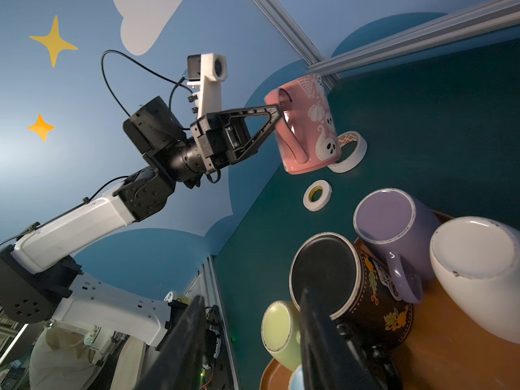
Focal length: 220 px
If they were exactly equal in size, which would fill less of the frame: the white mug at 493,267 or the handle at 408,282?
the handle
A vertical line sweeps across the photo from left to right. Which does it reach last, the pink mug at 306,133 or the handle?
the handle
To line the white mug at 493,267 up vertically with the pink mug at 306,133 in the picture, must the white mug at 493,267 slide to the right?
no
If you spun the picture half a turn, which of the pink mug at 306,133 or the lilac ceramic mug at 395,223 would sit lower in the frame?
the pink mug
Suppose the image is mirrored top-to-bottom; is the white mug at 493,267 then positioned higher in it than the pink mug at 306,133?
yes
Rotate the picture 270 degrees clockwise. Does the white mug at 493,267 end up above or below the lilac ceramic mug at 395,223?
above
